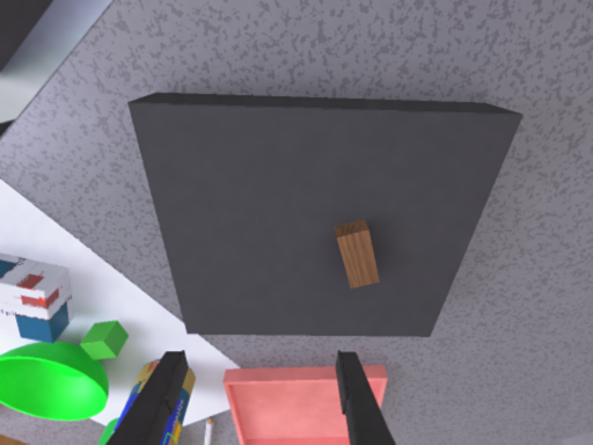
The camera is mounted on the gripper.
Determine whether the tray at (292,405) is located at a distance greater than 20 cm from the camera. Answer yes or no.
yes
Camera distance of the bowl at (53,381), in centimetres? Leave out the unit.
35.5
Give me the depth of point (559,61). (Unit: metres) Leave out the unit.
0.190
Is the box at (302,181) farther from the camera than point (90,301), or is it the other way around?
point (90,301)
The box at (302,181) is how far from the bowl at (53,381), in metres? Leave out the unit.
0.410
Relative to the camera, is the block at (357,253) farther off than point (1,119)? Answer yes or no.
no
